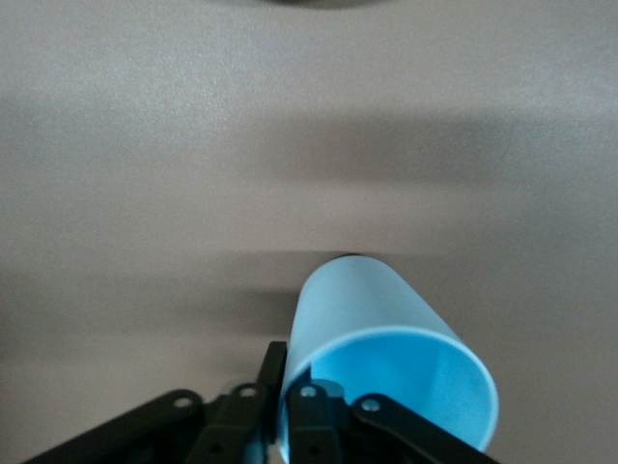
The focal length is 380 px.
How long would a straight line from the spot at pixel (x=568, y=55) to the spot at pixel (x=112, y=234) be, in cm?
23.5 centimeters
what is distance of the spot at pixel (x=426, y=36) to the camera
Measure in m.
0.165 meters
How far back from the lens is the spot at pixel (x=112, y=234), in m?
0.193 meters
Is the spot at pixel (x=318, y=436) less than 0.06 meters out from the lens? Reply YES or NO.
NO
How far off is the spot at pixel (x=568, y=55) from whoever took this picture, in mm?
168 millimeters
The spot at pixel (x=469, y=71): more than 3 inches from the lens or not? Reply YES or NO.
YES
